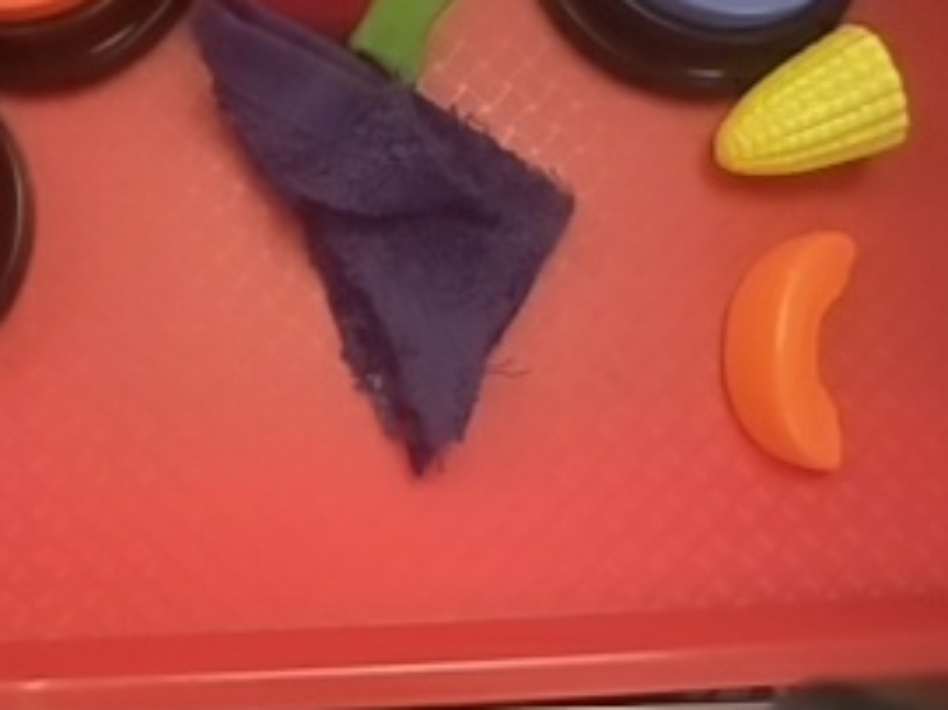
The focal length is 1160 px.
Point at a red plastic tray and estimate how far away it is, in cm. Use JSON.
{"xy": [124, 543], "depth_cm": 28.9}
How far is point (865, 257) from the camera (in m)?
0.296
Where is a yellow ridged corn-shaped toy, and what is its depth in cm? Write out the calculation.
Pixel: (809, 106)
Opposite edges: (716, 164), (900, 71)
Size in pixels = √((900 − 716)² + (164 − 71)²) = 206 px
Actual size ≈ 4.6 cm
Distance = focal length × actual size ÷ size in pixels = 1160 × 4.6 ÷ 206 = 25.9 cm
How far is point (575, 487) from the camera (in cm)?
29.2
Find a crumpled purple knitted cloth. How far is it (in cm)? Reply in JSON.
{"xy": [393, 225], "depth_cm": 27.3}
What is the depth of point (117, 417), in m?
0.289
